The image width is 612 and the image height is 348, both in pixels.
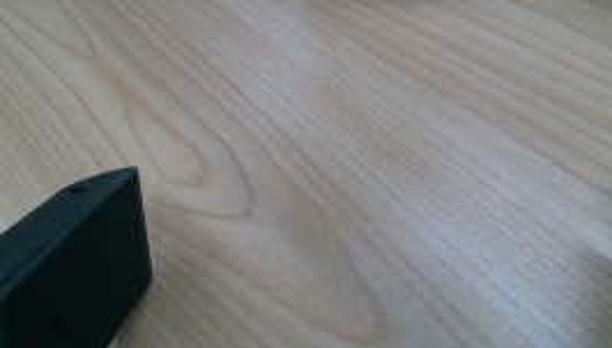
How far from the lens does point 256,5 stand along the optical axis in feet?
0.515

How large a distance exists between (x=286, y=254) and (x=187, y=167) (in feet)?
0.112

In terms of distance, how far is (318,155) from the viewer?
12.4 centimetres

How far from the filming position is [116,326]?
7.9cm

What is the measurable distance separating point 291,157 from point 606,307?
0.249 feet

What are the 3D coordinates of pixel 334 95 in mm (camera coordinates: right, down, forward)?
(8, -21, 134)

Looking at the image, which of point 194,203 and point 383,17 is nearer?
point 194,203

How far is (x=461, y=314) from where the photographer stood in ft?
0.329

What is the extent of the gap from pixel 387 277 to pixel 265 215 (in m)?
0.031

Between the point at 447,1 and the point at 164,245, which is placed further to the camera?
the point at 447,1

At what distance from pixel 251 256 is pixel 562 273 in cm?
6.6

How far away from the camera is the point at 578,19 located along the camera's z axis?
146 millimetres

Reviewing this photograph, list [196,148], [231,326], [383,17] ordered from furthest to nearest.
[383,17]
[196,148]
[231,326]

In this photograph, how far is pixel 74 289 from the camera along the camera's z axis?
0.067m

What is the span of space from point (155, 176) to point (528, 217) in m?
0.088

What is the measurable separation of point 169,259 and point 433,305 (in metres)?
0.057

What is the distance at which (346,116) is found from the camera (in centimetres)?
13.0

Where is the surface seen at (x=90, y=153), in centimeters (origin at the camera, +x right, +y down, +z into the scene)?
(-5.3, -0.5, 12.8)

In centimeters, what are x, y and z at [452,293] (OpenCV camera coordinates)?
(3.0, 2.5, 10.3)

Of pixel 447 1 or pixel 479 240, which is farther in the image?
pixel 447 1

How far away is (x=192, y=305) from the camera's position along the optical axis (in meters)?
0.105

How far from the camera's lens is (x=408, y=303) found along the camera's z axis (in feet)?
0.335

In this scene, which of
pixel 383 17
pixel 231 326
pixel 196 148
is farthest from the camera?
pixel 383 17
